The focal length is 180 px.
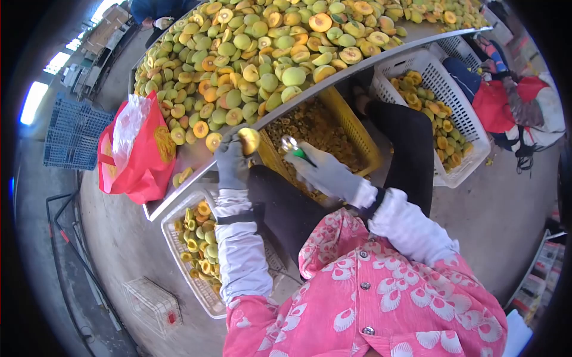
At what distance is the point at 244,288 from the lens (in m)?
0.295

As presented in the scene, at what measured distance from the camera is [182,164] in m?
0.562

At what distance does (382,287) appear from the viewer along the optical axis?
0.685ft

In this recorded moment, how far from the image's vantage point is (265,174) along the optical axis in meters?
0.516

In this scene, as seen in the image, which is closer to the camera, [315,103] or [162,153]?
[162,153]

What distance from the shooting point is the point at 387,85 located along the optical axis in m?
0.526

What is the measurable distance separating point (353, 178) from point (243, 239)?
0.231 metres

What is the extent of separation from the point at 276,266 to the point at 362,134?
687 millimetres

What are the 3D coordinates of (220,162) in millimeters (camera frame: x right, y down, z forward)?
(-150, -50, 356)

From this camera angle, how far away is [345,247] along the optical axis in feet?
1.332

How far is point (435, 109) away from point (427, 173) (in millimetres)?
382

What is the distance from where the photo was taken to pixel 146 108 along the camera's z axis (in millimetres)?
391

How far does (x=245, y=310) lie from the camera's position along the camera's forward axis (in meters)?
0.242

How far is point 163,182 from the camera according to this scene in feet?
1.780

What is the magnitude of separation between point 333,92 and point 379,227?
0.493 metres

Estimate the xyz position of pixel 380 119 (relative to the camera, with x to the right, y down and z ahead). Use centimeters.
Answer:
(35.2, -27.2, 65.1)

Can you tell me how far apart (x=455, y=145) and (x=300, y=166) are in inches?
29.21

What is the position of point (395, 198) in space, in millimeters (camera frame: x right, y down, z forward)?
(176, 20, 280)

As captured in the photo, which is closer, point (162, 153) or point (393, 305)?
point (393, 305)

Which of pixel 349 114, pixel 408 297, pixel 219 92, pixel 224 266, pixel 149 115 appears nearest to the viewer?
pixel 408 297

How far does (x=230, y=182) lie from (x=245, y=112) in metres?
0.223

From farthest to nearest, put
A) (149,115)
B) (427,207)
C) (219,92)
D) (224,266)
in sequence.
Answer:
1. (219,92)
2. (427,207)
3. (149,115)
4. (224,266)

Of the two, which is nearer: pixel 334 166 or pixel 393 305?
pixel 393 305
